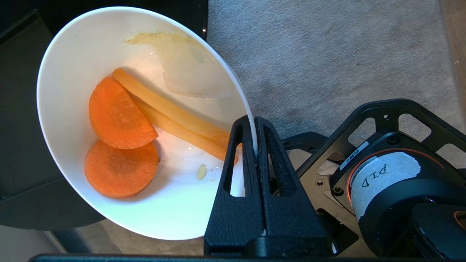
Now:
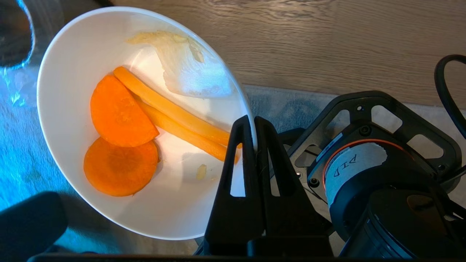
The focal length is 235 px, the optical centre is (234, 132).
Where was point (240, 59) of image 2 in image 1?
[328, 79]
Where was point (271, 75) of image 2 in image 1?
[358, 97]
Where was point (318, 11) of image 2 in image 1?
[424, 35]
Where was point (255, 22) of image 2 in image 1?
[352, 43]
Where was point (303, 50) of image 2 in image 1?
[399, 73]
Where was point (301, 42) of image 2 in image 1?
[398, 65]
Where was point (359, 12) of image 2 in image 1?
out of view
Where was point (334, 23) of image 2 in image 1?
[438, 48]
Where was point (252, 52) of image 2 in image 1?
[343, 72]
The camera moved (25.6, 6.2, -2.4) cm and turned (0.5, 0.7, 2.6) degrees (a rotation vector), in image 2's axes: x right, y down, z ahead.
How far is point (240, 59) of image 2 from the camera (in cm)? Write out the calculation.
In image 1: (328, 79)
Lens distortion: small
Without the rotation = (328, 79) rotated by (-0.5, -0.7, -2.6) degrees = (322, 77)
Disparity in x = 322 − 240 = 82 px
Pixels from centre = 322 − 234 = 88 px
Depth = (focal length × move right − pixels from centre × move ahead) ÷ disparity = (235 × 25.6 − 88 × (-2.4)) ÷ 82 = (6016 − (-211.2)) ÷ 82 = 6227.2 ÷ 82 = 75.9 cm
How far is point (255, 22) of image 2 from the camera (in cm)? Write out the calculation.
In image 1: (352, 43)
Lens distortion: small
Without the rotation = (352, 43) rotated by (-0.5, -0.7, -2.6) degrees = (344, 41)
Disparity in x = 344 − 255 = 89 px
Pixels from centre = 344 − 234 = 110 px
Depth = (focal length × move right − pixels from centre × move ahead) ÷ disparity = (235 × 25.6 − 110 × (-2.4)) ÷ 89 = (6016 − (-264)) ÷ 89 = 6280 ÷ 89 = 70.6 cm
